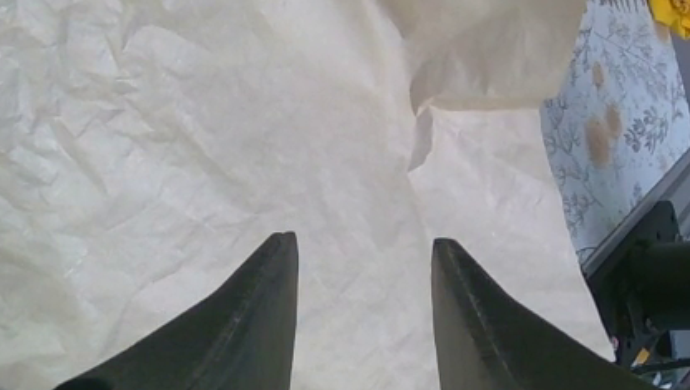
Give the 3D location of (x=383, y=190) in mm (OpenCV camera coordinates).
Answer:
(18, -3, 327)

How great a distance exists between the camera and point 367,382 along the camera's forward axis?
30.4cm

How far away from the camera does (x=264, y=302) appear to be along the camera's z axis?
0.106 metres

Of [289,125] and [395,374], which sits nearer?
[289,125]

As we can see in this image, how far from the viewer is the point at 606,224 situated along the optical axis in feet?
1.655

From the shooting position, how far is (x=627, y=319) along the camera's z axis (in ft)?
1.582

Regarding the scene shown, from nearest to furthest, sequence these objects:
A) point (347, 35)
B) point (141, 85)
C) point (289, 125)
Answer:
point (141, 85) < point (289, 125) < point (347, 35)

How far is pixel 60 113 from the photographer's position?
0.219 metres

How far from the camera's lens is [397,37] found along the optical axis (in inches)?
12.91

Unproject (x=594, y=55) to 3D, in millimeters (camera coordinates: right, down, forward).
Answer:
(189, -106, 525)

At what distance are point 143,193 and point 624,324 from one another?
365mm

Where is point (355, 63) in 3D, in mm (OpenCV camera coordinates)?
(5, -59, 317)

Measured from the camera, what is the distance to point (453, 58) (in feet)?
1.083

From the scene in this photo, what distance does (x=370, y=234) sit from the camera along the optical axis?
12.45 inches

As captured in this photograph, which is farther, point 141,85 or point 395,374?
point 395,374

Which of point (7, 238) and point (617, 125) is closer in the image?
point (7, 238)

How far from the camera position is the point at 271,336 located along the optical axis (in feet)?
0.356

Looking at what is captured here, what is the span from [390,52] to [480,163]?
7.8 cm

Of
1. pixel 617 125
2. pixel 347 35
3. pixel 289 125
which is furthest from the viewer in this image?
pixel 617 125

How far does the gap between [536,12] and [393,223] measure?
0.113m

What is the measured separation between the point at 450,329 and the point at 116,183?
150 millimetres

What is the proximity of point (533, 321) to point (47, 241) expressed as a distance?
0.161 metres

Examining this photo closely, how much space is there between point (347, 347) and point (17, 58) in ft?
0.547
